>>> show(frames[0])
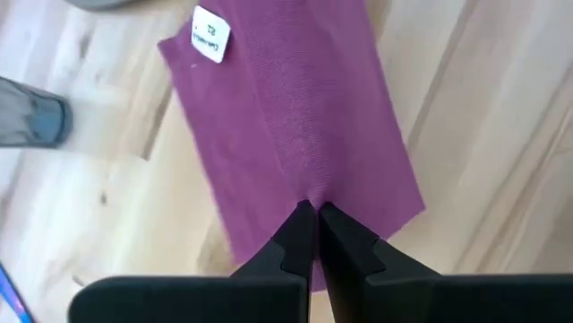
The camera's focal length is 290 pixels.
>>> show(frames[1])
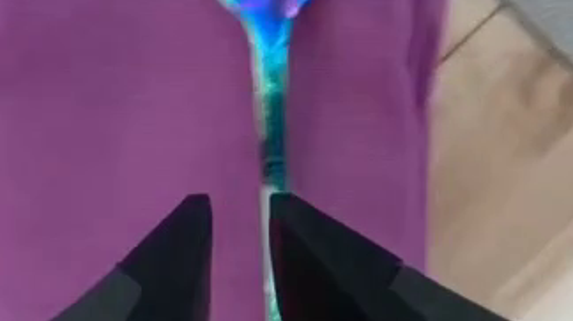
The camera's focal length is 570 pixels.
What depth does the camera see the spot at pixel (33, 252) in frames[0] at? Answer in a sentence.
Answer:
I'd say 13.1 inches.
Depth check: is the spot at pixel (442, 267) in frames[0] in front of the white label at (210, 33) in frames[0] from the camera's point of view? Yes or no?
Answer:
yes
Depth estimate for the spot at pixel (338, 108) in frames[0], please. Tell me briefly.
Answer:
Roughly 4.4 inches.
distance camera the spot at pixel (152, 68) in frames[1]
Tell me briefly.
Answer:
Close to 5.2 inches.
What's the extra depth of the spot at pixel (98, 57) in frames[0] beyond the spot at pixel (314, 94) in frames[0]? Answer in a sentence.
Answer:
I'd say 8.4 inches.
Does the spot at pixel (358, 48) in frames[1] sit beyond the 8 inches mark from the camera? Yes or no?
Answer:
no
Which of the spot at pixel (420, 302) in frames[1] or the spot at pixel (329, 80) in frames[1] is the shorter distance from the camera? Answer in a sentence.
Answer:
The spot at pixel (420, 302) in frames[1] sits closer.
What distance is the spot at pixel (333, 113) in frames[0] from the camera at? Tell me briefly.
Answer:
4.3 inches.
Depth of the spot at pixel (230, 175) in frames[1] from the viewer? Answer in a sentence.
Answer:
The spot at pixel (230, 175) in frames[1] sits about 5.4 inches away.
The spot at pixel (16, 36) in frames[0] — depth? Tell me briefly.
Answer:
14.2 inches.
